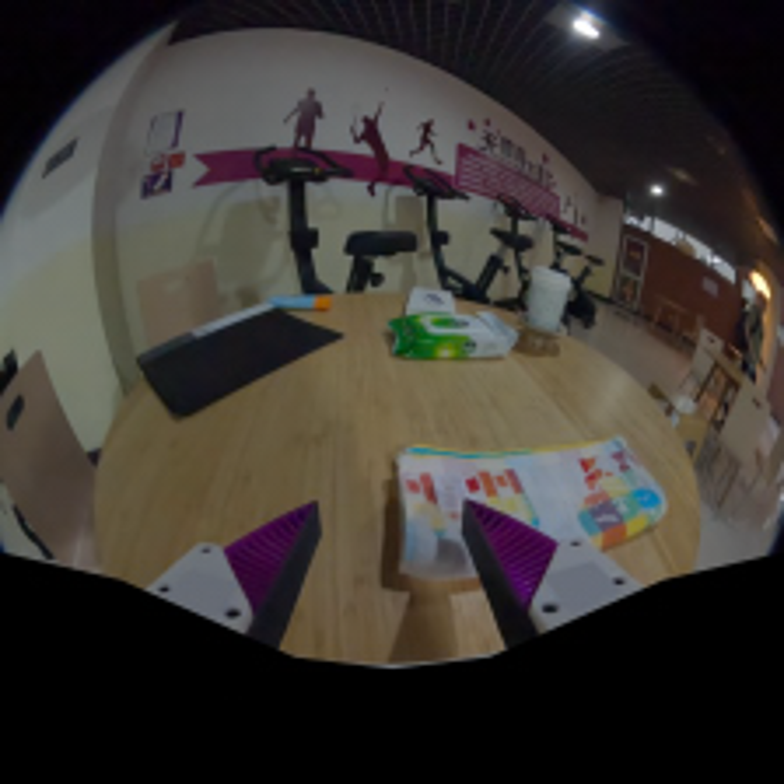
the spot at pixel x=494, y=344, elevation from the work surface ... 2.9 centimeters
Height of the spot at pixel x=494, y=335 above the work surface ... 4.0 centimeters
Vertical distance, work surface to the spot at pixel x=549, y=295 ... 11.1 centimeters
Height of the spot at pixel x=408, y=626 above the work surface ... 0.0 centimeters
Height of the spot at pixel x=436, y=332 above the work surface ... 3.8 centimeters
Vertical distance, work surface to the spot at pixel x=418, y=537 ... 1.6 centimeters
